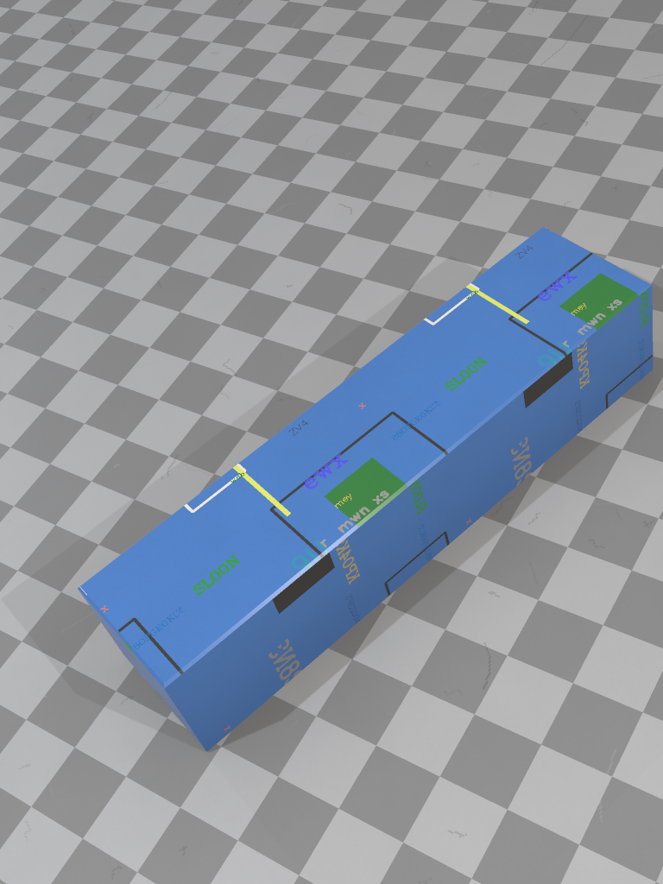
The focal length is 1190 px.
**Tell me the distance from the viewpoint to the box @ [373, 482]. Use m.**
0.330 meters

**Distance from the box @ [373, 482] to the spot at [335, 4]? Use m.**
0.327 meters

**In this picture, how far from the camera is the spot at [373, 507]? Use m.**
0.325 meters

